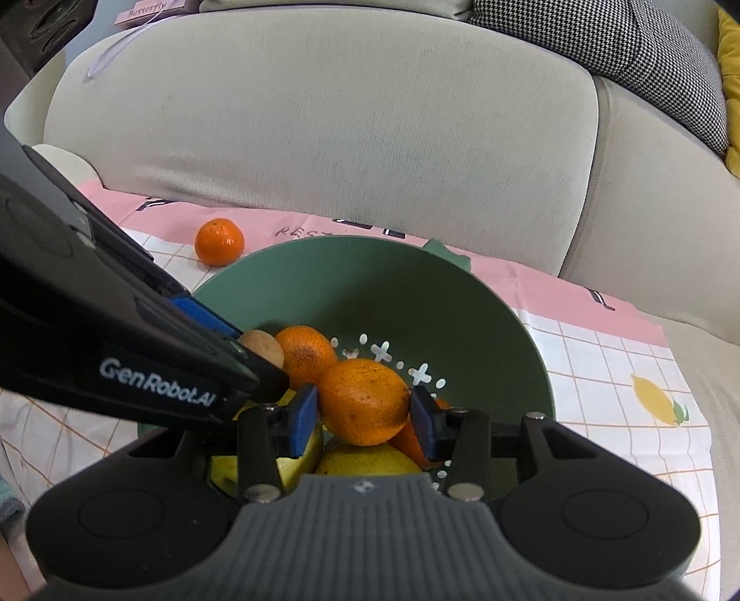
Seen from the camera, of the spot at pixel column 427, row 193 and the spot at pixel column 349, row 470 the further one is the spot at pixel column 427, row 193.
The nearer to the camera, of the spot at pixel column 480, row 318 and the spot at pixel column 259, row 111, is the spot at pixel column 480, row 318.
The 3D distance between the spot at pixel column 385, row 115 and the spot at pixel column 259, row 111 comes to 157 mm.
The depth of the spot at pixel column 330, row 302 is 233 mm.
